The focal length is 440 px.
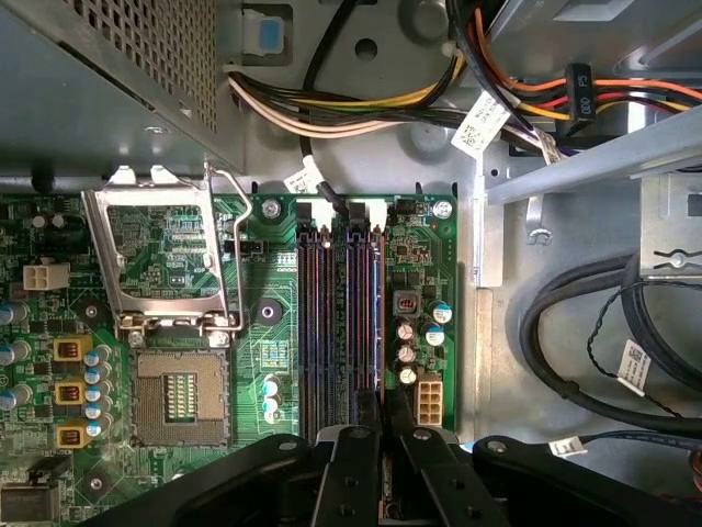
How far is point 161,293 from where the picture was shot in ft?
0.59

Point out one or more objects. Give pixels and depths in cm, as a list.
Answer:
- white connector [429,401]: 17.6 cm
- green motherboard [273,273]: 18.3 cm

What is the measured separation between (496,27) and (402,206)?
7.2 centimetres

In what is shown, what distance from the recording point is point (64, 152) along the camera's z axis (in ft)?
0.47

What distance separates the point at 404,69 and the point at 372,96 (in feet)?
0.06

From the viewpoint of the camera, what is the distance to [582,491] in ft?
0.28

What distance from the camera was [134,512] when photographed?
7.6 cm

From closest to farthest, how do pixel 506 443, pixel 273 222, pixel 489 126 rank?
pixel 506 443, pixel 489 126, pixel 273 222

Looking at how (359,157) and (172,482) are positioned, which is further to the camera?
(359,157)

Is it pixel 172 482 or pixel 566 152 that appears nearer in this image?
pixel 172 482

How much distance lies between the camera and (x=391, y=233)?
0.18 meters

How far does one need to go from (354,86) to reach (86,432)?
0.611 ft

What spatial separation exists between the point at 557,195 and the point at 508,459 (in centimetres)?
13.8

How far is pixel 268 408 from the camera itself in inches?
7.23

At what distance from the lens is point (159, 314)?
0.18m

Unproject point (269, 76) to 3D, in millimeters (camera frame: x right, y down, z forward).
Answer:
(-36, -84, 188)

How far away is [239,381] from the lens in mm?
186

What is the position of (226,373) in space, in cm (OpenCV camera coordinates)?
(-5.3, 4.4, 18.3)
